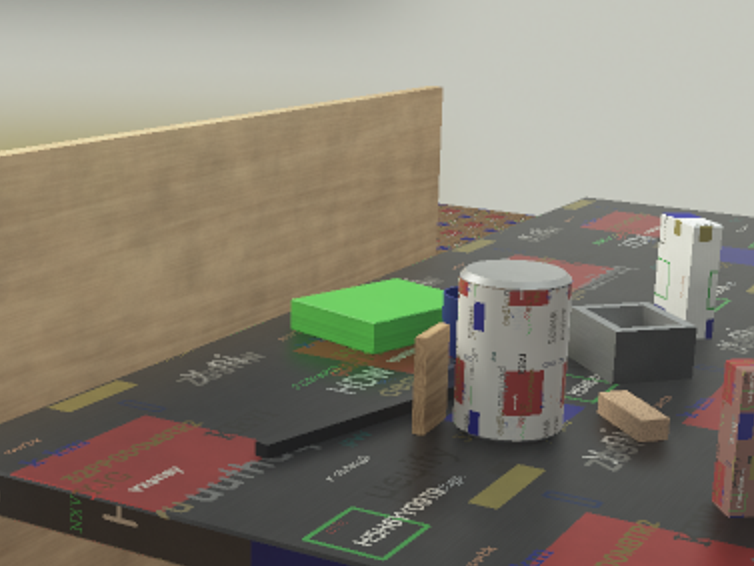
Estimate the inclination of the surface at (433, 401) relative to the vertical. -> 0 degrees.
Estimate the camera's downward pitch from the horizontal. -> 13 degrees.
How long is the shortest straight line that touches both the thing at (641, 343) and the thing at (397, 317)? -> 10.1 centimetres.
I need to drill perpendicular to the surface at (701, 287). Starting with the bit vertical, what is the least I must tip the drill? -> 90 degrees.
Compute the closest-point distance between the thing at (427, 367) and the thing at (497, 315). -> 0.7 centimetres.
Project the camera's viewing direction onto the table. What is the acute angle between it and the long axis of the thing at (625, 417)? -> 18 degrees.
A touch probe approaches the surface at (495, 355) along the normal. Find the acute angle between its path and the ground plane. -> 0 degrees.
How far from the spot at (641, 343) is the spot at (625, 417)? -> 12.1 centimetres.
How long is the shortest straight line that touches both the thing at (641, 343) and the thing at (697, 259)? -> 5.3 centimetres.
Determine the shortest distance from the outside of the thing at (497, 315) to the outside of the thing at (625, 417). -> 3.8 centimetres.
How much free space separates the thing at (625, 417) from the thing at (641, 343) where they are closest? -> 6.4 centimetres.
